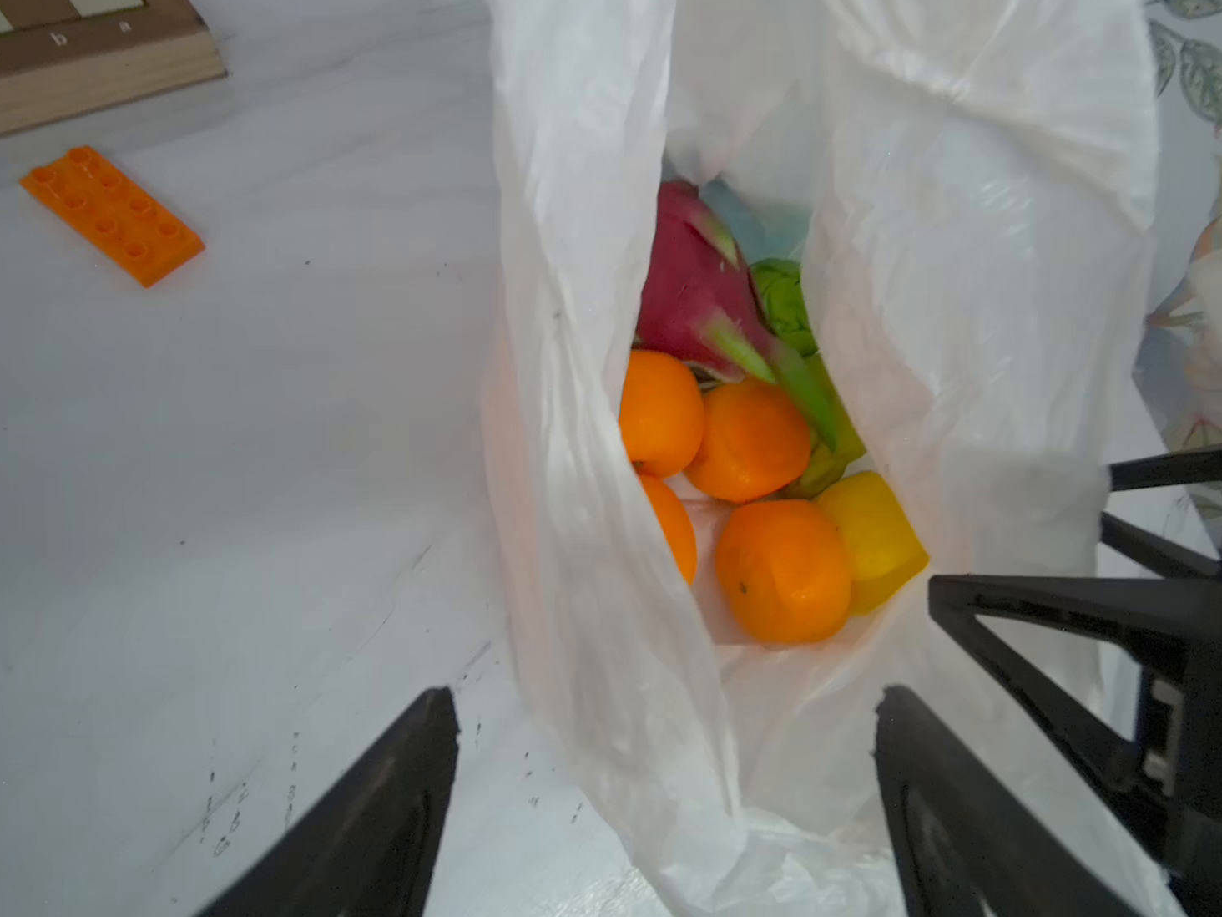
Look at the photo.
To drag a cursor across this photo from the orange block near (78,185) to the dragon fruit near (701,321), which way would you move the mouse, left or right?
Right.
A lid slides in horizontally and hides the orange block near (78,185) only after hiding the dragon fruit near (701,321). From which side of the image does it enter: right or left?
Right.
